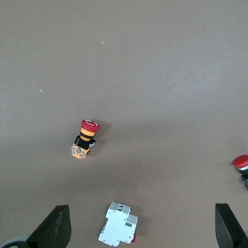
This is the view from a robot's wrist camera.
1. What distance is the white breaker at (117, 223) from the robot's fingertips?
38.7 cm.
